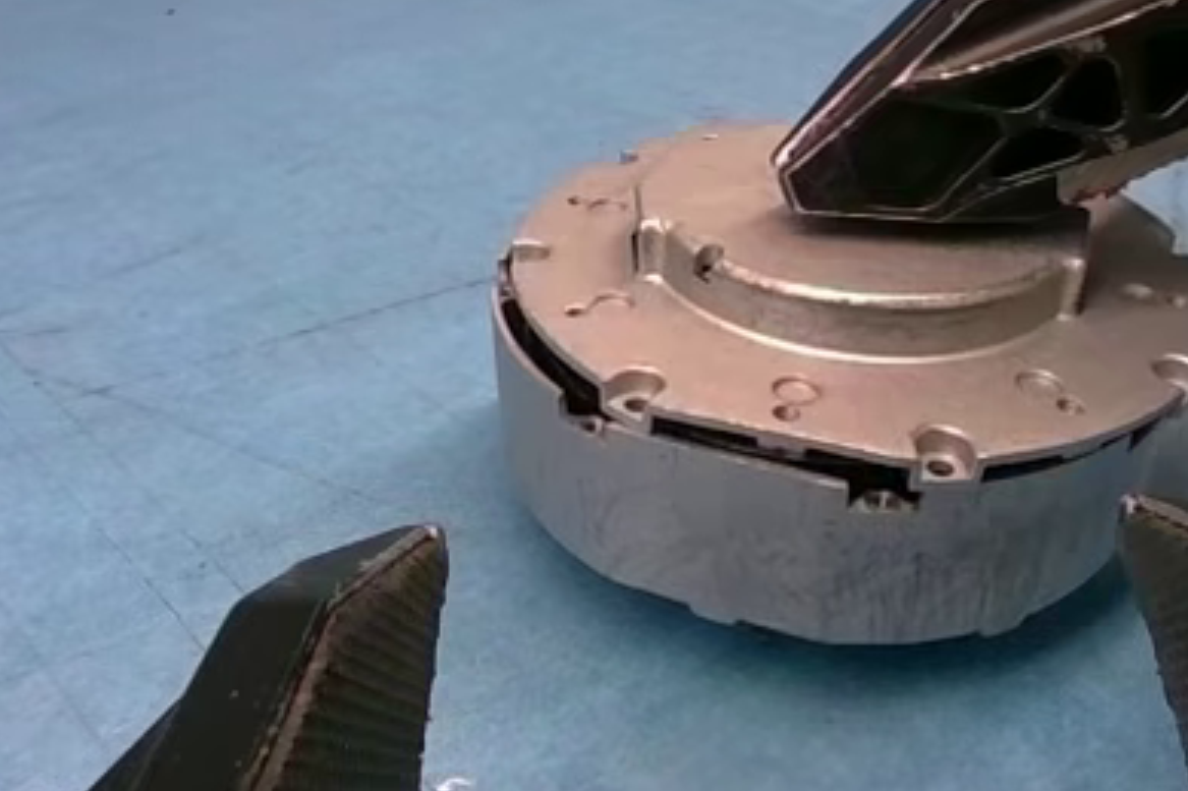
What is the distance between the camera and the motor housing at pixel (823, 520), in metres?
0.13 m
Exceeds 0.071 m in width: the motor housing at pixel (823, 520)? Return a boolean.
false
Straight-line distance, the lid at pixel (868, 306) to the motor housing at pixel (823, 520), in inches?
1 in
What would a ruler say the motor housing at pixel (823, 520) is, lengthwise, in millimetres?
79 mm
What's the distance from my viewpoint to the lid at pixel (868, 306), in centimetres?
14 cm
